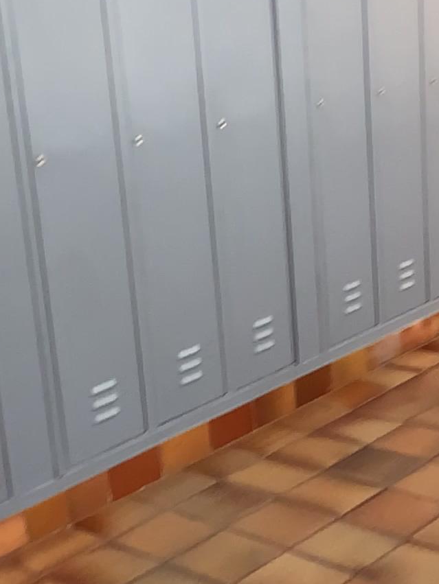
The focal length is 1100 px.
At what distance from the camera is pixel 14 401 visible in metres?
3.26

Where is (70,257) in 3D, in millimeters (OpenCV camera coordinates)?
(-464, -107, 3425)

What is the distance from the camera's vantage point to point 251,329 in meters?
4.13

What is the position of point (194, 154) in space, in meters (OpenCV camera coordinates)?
(-0.09, -0.48, 3.79)

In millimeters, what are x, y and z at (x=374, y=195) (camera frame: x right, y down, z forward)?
(661, -410, 4670)

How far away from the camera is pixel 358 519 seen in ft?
11.2

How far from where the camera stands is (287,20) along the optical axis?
13.4 ft

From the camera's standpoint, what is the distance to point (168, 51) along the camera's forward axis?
3642 mm

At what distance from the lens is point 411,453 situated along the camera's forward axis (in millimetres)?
3870

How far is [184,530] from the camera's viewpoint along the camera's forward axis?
342cm

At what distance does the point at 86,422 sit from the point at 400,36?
2.23m

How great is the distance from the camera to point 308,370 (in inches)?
176

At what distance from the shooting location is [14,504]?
330 cm
